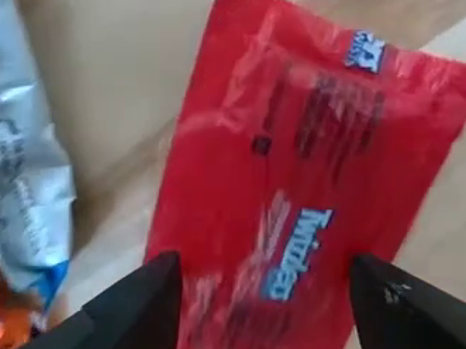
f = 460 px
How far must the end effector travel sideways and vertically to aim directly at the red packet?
Right 1.0 cm, then up 1.8 cm

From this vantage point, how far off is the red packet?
10.2 cm

